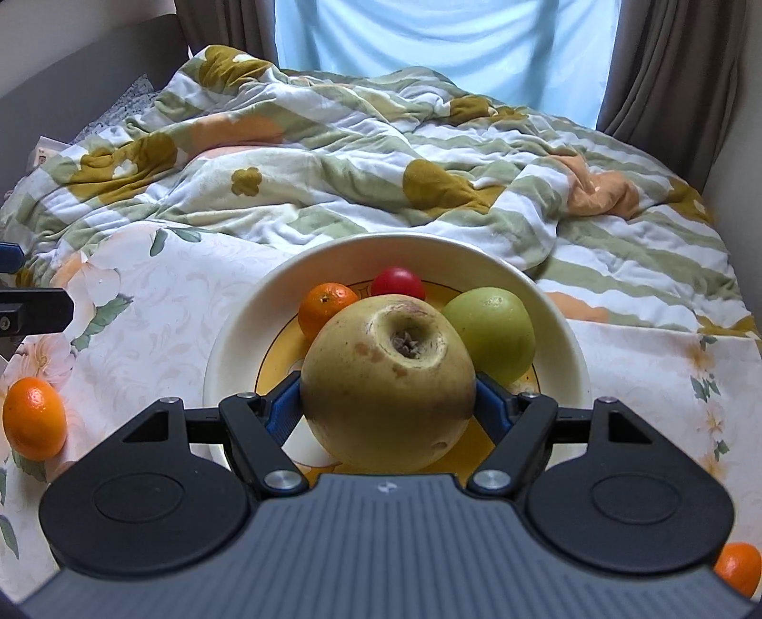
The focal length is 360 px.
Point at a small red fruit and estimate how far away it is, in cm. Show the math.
Location: (398, 282)
Edges: (373, 281), (422, 284)
Span in pixels = √((422 - 373)² + (284 - 281)²) = 49 px
Real span ≈ 2.9 cm
Depth = focal length × real span / span in pixels = 360 × 2.9 / 49 = 21.3 cm
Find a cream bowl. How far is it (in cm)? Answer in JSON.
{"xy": [238, 334], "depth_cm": 18.2}
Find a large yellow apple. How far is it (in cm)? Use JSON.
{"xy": [388, 376], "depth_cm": 10.0}
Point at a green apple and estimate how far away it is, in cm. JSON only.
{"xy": [491, 326], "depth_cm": 15.9}
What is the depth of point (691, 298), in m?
0.459
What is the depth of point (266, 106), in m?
0.684
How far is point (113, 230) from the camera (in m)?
0.582
